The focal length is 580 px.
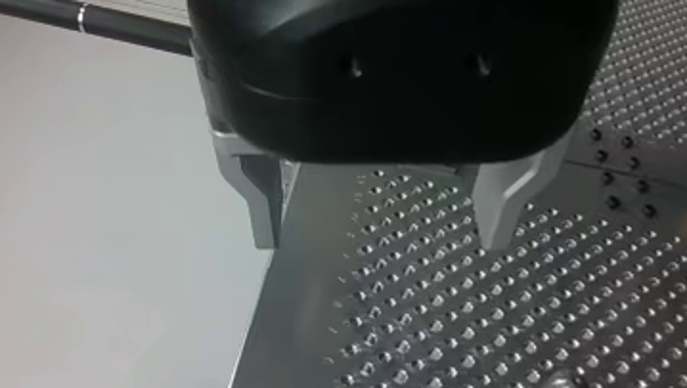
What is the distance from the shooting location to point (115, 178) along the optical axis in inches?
46.68

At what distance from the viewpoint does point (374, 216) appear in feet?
1.38

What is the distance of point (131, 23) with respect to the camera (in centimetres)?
59.2

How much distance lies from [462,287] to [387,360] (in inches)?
3.11

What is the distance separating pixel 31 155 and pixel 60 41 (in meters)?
0.44

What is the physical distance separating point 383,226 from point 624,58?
1.354 feet

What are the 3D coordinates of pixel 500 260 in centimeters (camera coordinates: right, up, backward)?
(11.1, -4.8, -41.2)

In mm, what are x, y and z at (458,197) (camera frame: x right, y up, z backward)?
(89, -3, -451)

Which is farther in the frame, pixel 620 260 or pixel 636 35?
pixel 636 35

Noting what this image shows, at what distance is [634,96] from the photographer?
60.4 cm

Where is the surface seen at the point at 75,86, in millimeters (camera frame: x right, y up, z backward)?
(-627, 251, -1368)

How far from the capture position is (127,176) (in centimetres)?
119.6

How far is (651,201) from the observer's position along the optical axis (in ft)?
1.60

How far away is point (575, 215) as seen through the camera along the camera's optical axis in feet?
1.51

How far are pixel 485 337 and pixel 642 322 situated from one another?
120mm

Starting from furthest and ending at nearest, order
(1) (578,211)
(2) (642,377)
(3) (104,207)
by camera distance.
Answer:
(3) (104,207), (1) (578,211), (2) (642,377)

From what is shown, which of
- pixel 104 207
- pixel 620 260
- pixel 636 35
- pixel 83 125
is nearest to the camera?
pixel 620 260

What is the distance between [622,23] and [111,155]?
3.222 feet

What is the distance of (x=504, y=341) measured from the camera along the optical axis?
36.7 cm

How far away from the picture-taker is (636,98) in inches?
23.74

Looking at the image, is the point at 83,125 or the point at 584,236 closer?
the point at 584,236

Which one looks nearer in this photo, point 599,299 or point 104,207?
point 599,299

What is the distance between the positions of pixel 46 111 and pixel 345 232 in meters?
1.12
